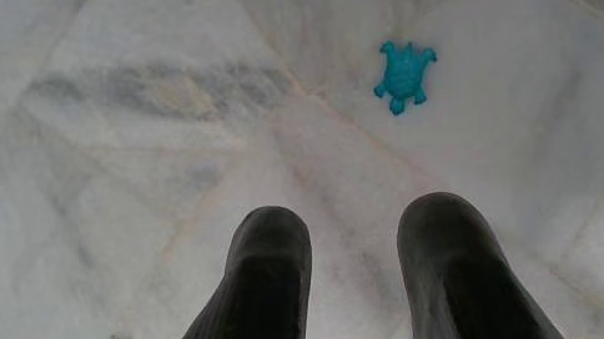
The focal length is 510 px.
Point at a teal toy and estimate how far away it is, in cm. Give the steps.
Location: (408, 62)
Endpoints: (400, 113), (409, 43)
Size in the image = sqrt((409 - 400)**2 + (113 - 43)**2) = 71 px
True size ~ 9.1 cm
Depth = focal length * true size / size in the image = 510 * 9.1 / 71 = 65.4 cm
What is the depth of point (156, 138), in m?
0.720
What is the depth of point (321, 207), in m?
0.682
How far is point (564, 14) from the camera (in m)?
0.646
